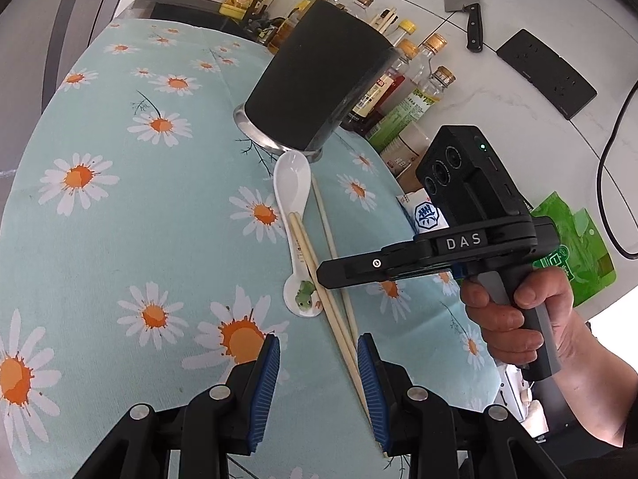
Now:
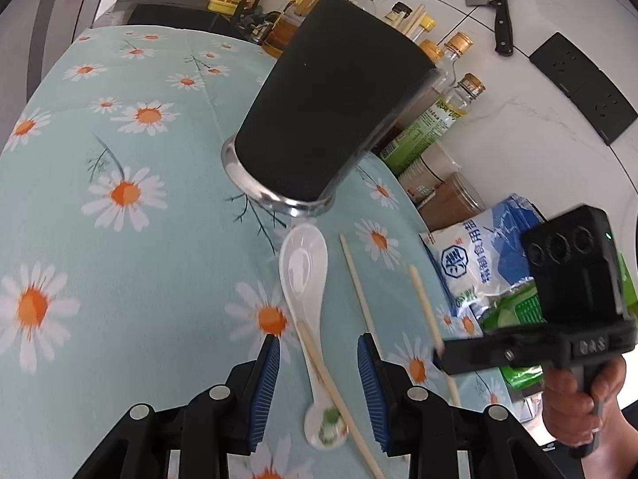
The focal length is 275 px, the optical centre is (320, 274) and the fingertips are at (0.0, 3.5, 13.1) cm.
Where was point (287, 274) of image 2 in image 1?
[279, 184]
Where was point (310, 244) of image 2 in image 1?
[297, 166]
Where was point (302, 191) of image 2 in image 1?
[295, 142]
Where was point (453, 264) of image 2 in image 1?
[425, 217]
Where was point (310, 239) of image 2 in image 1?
[298, 163]
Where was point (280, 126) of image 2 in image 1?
[279, 91]
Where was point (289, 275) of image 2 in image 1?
[281, 184]
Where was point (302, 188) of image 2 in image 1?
[295, 140]
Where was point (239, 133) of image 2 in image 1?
[247, 101]
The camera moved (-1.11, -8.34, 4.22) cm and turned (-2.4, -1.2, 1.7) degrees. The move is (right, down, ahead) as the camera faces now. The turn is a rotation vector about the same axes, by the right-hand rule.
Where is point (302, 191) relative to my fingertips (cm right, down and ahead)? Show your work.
Same point in image 1: (295, 142)
Lens distortion: too large to triangulate
Estimated depth ≈ 21.7 cm
Right of the camera ≈ -1.5 cm
Down from the camera ≈ -6.7 cm
Offset = (right, down, depth) − fingertips = (-1.5, -6.7, 21.7) − (0.0, 3.5, 13.1) = (-1.5, -10.2, 8.6) cm
Is that point where the fingertips would close? no
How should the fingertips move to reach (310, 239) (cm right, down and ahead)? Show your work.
Same point in image 1: (298, 163)
Lens distortion: too large to triangulate
Estimated depth ≈ 17.9 cm
Right of the camera = (x − centre x) × depth ÷ focal length = (310 − 320) × 17.9 ÷ 275 = -0.7 cm
Down from the camera = (y − centre y) × depth ÷ focal length = (239 − 274) × 17.9 ÷ 275 = -2.3 cm
Offset = (right, down, depth) − fingertips = (-0.7, -2.3, 17.9) − (0.0, 3.5, 13.1) = (-0.7, -5.8, 4.8) cm
Is that point where the fingertips would close? no
